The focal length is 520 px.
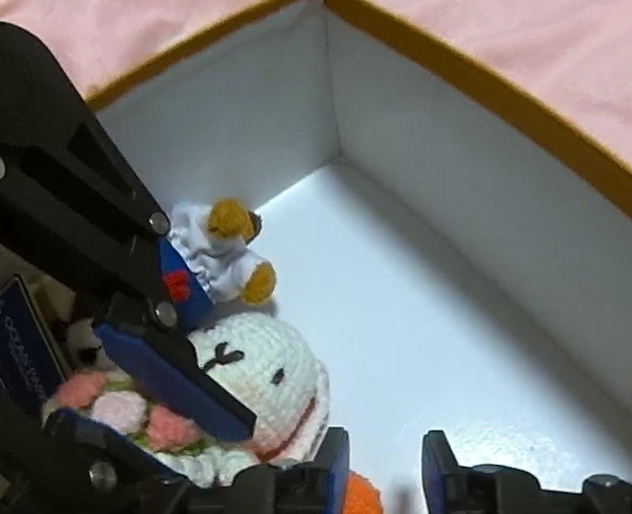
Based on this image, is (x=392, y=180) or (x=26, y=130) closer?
(x=26, y=130)

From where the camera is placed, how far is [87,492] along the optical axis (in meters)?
0.100

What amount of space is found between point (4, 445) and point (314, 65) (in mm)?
186

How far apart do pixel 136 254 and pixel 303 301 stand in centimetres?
10.7

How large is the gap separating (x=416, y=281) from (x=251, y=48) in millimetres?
119

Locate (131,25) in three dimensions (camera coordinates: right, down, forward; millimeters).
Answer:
(-126, -156, 318)

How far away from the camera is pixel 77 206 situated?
12.8cm

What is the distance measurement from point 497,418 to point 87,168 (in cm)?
16.8

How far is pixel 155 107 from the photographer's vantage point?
18.9cm

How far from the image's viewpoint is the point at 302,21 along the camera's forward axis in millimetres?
201

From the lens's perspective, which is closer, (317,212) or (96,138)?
(96,138)

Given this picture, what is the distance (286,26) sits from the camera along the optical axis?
0.198 meters

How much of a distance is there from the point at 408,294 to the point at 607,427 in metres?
0.101

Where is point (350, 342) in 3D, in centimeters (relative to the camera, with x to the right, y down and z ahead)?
(1.4, 3.5, 21.8)

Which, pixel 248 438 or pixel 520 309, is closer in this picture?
pixel 248 438

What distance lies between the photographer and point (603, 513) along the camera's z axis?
6.6cm

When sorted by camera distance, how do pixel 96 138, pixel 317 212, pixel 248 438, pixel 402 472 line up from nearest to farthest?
pixel 96 138
pixel 248 438
pixel 402 472
pixel 317 212

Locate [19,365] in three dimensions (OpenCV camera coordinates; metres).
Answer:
(-0.105, 0.034, 0.164)

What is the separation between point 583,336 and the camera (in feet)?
0.617

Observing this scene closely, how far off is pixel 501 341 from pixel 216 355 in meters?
0.115

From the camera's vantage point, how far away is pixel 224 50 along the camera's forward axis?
0.191 m

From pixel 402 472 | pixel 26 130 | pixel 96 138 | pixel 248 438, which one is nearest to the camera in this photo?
pixel 26 130

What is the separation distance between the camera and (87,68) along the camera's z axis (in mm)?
294
